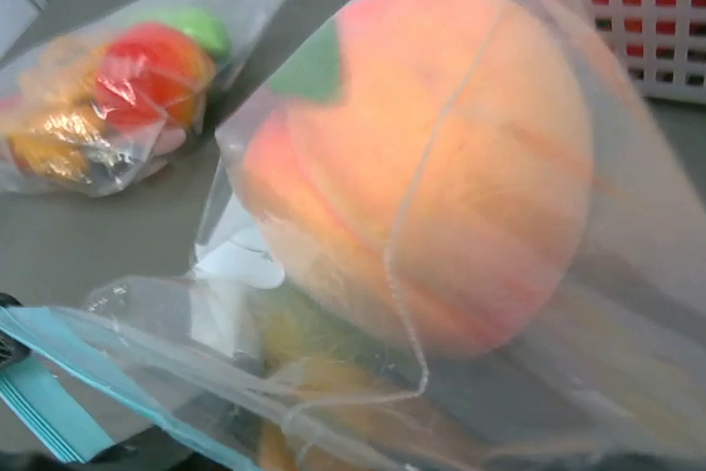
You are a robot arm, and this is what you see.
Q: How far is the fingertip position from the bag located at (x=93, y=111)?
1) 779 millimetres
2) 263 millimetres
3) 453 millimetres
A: 2) 263 millimetres
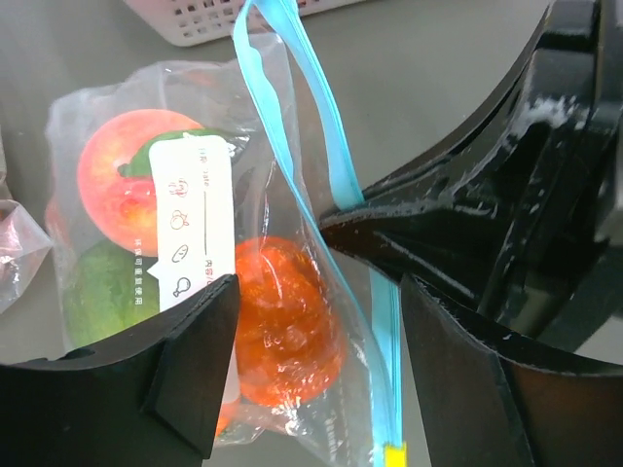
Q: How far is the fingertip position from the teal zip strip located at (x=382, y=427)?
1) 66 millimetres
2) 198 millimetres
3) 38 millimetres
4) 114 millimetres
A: 4) 114 millimetres
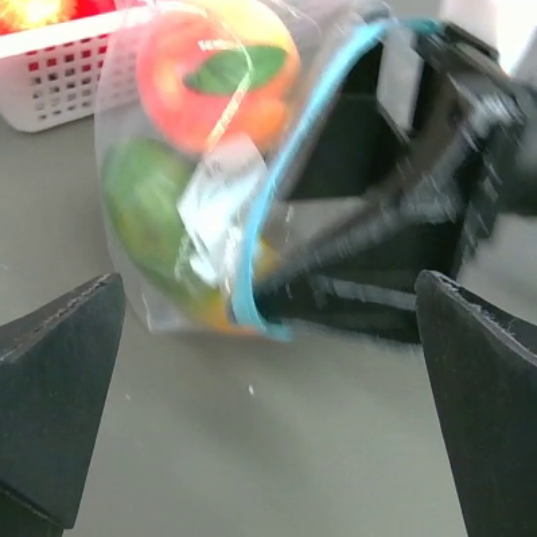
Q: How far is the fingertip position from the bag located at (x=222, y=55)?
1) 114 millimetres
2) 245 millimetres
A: 1) 114 millimetres
